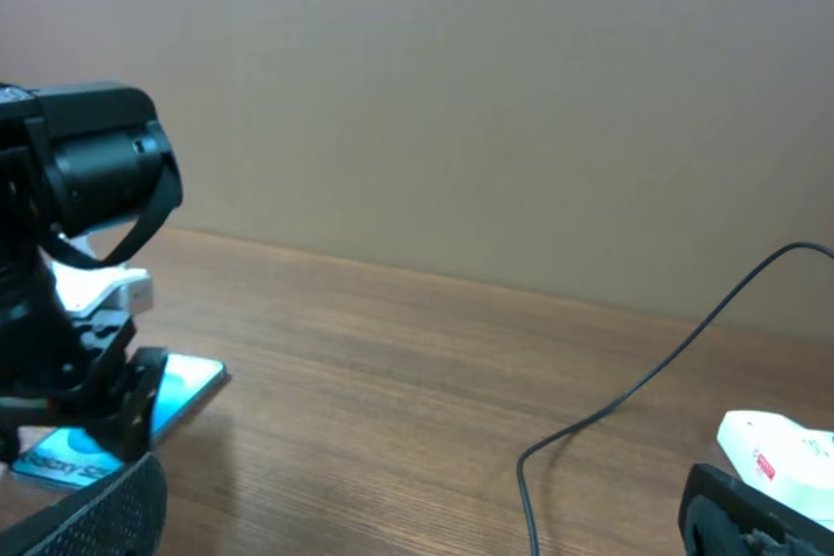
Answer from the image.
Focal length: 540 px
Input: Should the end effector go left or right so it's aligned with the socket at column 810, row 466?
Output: right
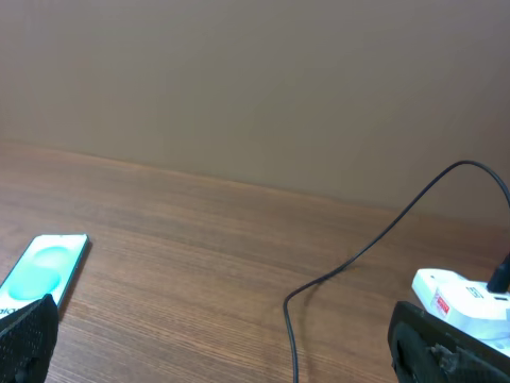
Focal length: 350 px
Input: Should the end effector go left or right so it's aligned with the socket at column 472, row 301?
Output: right
